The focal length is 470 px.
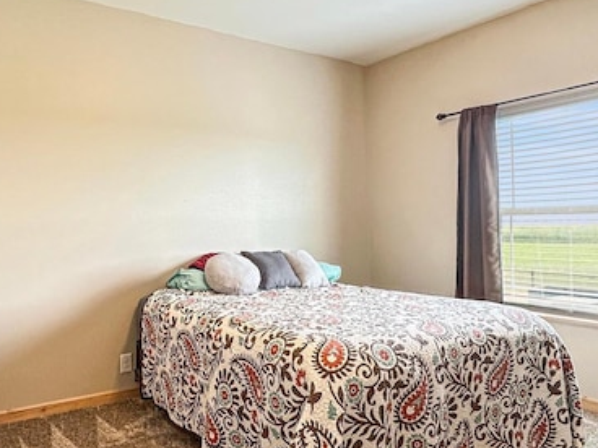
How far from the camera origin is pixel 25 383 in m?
2.54

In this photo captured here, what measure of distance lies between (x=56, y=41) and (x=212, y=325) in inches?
79.3

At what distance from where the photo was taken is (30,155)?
2.60 meters

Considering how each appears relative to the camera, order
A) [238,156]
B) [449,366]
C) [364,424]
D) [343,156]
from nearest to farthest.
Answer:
1. [364,424]
2. [449,366]
3. [238,156]
4. [343,156]

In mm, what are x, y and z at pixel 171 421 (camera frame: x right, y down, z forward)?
(-731, 1121, 2536)

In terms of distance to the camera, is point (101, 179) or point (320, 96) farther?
point (320, 96)

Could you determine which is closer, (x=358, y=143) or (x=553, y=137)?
(x=553, y=137)

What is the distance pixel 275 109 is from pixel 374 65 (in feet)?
3.87

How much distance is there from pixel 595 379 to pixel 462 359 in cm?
167

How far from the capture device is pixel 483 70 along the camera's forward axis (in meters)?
3.63

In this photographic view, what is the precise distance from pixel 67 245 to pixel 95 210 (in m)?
0.28

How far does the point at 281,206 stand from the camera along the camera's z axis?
12.4 ft

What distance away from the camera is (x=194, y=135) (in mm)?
3290

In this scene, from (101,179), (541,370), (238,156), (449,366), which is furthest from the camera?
(238,156)

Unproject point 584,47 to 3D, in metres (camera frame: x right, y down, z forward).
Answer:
(1.71, -1.07, 3.15)

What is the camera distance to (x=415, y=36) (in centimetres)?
382

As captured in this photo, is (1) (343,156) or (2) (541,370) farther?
(1) (343,156)

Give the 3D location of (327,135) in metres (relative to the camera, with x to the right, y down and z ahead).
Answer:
(0.22, -0.76, 4.15)

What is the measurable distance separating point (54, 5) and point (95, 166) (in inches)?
39.5

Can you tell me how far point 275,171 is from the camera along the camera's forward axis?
3758mm

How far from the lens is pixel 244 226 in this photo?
3.53 meters

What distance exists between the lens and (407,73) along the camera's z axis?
4128 mm

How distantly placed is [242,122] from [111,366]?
6.55 feet
